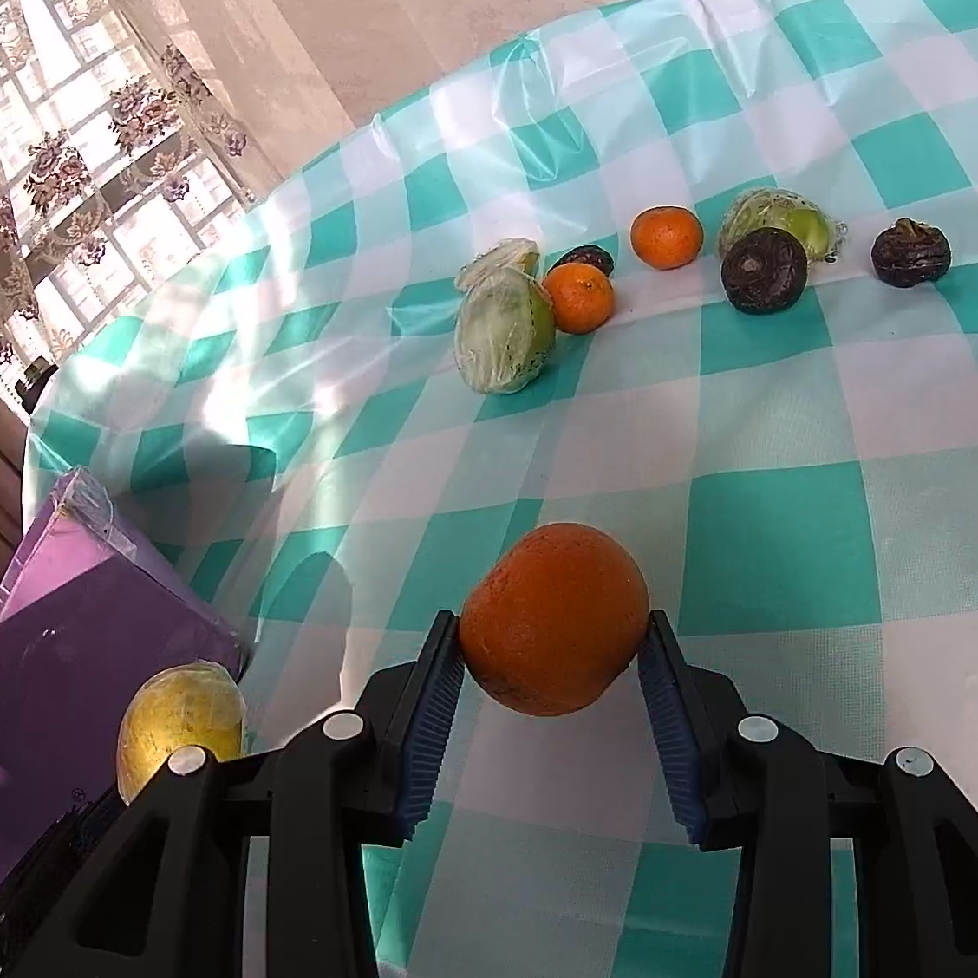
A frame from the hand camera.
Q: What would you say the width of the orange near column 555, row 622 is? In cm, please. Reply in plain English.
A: The orange near column 555, row 622 has a width of 4.2 cm.
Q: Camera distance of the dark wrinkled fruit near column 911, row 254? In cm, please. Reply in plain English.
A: The dark wrinkled fruit near column 911, row 254 sits 17.6 cm from the camera.
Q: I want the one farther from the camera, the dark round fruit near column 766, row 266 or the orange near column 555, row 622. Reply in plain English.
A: Checking the dark round fruit near column 766, row 266 against the orange near column 555, row 622, the farther from the camera turns out to be the dark round fruit.
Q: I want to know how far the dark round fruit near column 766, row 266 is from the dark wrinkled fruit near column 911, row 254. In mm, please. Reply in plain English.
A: The vector from the dark round fruit near column 766, row 266 to the dark wrinkled fruit near column 911, row 254 has a length of 69 mm.
